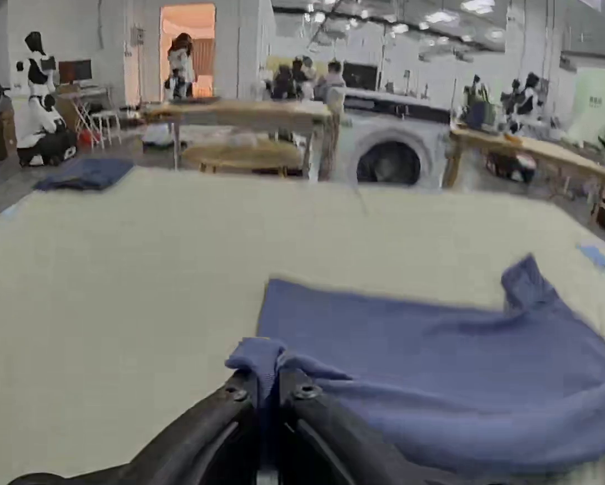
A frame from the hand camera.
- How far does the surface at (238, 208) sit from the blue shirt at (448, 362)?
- Approx. 23.0 inches.
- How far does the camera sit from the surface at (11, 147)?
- Approx. 118.4 inches.
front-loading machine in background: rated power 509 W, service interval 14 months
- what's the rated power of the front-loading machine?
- The front-loading machine's rated power is 509 W.
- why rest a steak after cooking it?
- So it keeps its juices
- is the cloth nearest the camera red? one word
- No
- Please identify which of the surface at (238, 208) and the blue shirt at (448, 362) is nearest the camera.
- The blue shirt at (448, 362).
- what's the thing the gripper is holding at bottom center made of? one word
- Fabric
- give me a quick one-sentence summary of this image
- A black gripper pinches a piece of blue fabric over a pale table, with a cluttered workshop, a washing machine and several robots in the background.
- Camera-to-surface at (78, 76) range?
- Approx. 147.0 inches.
